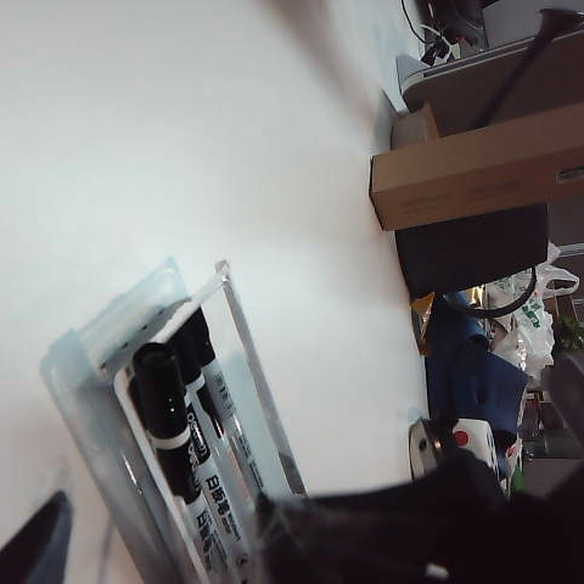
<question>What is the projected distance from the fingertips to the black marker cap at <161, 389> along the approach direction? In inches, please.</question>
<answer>3 in.</answer>
